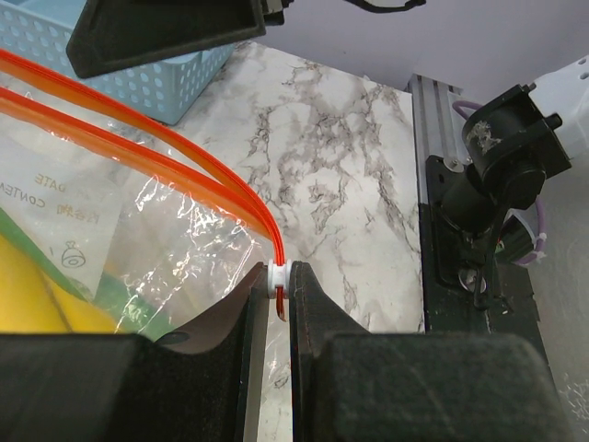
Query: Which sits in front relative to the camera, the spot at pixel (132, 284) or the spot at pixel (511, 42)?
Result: spot at pixel (132, 284)
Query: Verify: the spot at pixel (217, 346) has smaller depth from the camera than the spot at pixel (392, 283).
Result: Yep
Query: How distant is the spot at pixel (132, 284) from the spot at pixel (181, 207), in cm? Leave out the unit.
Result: 5.0
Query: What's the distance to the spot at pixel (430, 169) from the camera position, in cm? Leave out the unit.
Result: 46.6
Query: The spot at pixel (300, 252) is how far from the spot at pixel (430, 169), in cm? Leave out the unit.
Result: 22.8
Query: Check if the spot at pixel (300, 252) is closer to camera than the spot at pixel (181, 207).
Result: Nope
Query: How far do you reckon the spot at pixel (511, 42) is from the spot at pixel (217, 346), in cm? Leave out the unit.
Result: 66.6
